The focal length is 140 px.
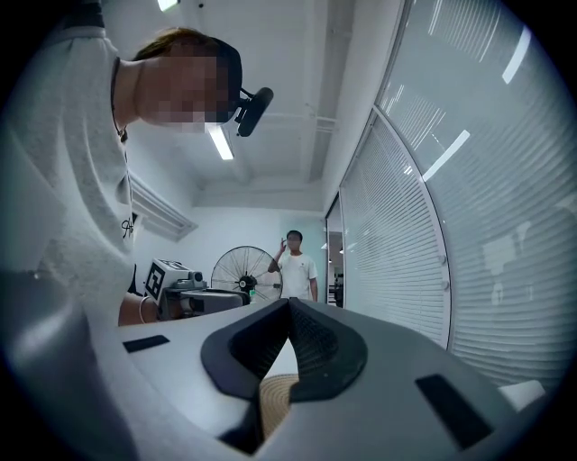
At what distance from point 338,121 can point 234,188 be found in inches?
98.14

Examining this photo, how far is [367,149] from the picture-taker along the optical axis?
1010 millimetres

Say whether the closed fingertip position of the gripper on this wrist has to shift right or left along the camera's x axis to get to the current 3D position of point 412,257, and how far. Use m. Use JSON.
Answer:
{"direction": "right", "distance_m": 0.612}

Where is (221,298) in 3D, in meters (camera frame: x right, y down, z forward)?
(-0.089, 0.085, 0.155)

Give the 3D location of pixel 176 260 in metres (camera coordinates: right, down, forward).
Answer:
(-2.391, 0.593, 2.349)

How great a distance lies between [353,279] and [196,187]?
12.290ft

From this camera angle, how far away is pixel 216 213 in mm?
2721

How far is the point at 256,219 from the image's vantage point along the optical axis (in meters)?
2.635

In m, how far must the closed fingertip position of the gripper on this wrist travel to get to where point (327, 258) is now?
2.322

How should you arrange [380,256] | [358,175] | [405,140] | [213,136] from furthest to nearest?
[213,136]
[358,175]
[380,256]
[405,140]

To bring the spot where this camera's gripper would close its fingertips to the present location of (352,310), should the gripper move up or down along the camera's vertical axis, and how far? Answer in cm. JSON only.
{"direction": "down", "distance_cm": 66.4}

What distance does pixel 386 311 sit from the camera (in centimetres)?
66.1

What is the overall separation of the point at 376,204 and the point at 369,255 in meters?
0.393

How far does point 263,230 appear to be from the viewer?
2.531 metres

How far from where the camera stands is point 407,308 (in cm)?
50.2

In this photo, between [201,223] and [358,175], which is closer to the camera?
[358,175]

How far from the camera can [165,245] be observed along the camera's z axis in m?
2.232

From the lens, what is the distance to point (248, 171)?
289.4 centimetres

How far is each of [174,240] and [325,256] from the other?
3.175 m

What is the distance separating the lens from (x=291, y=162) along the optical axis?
8.943 feet

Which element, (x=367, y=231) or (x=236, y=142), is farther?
(x=236, y=142)

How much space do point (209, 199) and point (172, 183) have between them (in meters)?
0.894

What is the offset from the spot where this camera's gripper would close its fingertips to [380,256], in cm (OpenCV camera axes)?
(62.4, 10.9, 71.8)

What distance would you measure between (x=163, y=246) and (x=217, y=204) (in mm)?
1456

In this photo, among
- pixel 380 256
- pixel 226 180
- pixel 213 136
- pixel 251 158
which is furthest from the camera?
pixel 226 180

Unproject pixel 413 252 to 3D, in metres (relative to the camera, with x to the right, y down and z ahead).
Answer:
(0.606, 0.099, 0.535)
